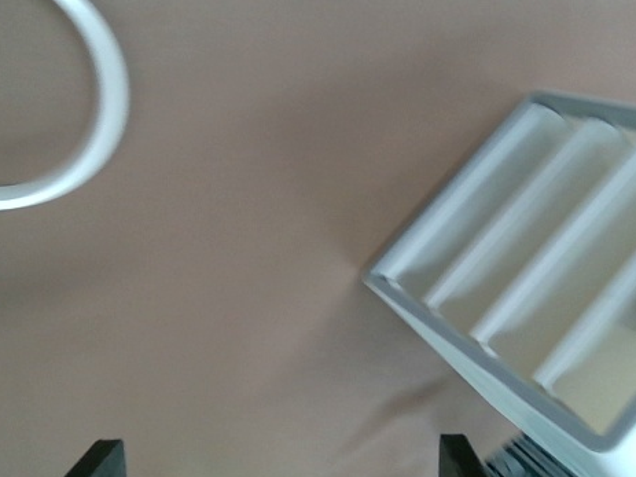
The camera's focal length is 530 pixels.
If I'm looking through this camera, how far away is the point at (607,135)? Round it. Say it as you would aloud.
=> twenty inches
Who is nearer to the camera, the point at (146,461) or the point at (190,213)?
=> the point at (190,213)
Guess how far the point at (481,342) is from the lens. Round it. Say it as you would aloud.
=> eighteen inches
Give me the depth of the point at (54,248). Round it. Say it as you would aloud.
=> sixteen inches
